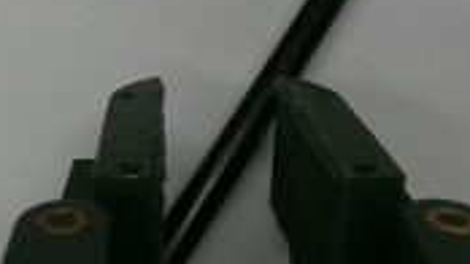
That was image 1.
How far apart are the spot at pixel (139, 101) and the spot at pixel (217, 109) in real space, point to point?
The spot at pixel (217, 109) lies at a distance from the spot at pixel (139, 101) of about 3.1 cm.
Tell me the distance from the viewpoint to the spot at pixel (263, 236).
Seen from the camera, the spot at pixel (263, 236) lies at a depth of 11.0 cm.
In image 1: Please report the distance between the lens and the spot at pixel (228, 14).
The range from the camera to the spot at pixel (228, 14) is 12.5 cm.
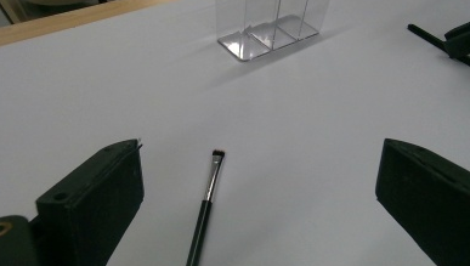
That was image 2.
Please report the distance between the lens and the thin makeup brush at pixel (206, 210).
The range from the camera to the thin makeup brush at pixel (206, 210) is 18.2 cm.
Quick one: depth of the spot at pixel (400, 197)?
The z-distance from the camera to the spot at pixel (400, 197) is 8.1 cm.
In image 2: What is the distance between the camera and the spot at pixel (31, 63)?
From where the picture was taken, the spot at pixel (31, 63) is about 28.5 cm away.
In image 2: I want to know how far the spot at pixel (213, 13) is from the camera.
The distance between the lens and the spot at pixel (213, 13) is 36.9 cm.
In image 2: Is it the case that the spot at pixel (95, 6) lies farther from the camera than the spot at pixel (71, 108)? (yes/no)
yes
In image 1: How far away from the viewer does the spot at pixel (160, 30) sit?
From the lens, the spot at pixel (160, 30) is about 12.2 cm away.
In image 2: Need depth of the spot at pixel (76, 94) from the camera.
As far as I can tell, the spot at pixel (76, 94) is 25.6 cm from the camera.
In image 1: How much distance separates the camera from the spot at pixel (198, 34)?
The spot at pixel (198, 34) sits 12.3 cm from the camera.
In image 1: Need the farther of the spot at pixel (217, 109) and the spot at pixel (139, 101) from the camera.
Between the spot at pixel (217, 109) and the spot at pixel (139, 101), the greater distance from the camera belongs to the spot at pixel (217, 109).
